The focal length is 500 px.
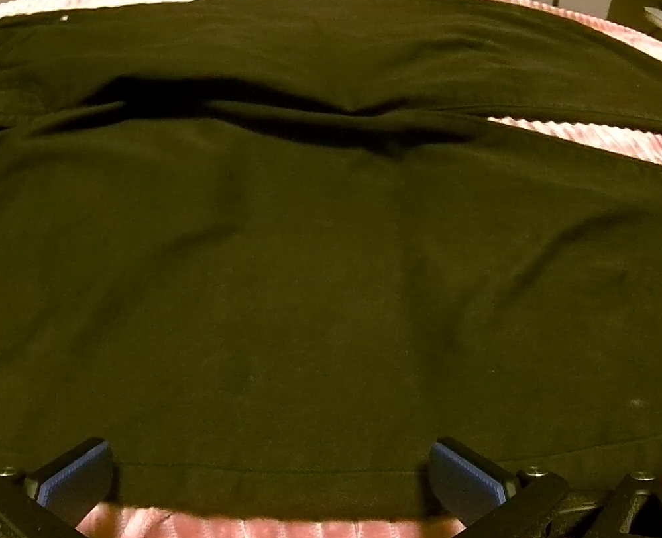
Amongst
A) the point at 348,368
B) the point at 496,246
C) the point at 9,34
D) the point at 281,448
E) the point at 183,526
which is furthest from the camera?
the point at 9,34

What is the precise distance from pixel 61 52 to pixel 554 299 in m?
0.39

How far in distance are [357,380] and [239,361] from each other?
0.04 metres

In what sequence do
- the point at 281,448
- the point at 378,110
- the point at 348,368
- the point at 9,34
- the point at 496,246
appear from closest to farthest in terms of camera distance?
the point at 281,448
the point at 348,368
the point at 496,246
the point at 378,110
the point at 9,34

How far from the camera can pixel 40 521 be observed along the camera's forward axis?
0.223 feet

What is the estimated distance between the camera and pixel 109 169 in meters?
0.24

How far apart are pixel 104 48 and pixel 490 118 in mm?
291

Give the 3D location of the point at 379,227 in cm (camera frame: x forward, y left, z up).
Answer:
(24.1, -2.4, 2.0)

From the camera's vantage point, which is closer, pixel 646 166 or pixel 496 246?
pixel 496 246

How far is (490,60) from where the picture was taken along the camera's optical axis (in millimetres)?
375

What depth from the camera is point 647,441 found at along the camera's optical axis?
0.572 feet

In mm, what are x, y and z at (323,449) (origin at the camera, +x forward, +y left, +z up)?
(165, 2, -62)

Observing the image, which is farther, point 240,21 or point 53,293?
point 240,21

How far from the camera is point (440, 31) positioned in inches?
15.77

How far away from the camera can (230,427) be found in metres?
0.17

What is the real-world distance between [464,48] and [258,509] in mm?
385

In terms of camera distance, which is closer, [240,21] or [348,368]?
[348,368]

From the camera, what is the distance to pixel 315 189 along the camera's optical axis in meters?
0.26

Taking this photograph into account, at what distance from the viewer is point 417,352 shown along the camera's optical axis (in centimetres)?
19.6

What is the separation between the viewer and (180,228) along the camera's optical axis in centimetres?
22.5

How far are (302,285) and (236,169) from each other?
0.282ft

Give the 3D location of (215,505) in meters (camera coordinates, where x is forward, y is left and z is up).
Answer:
(0.147, 0.037, -0.077)

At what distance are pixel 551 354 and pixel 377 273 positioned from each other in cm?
8.6
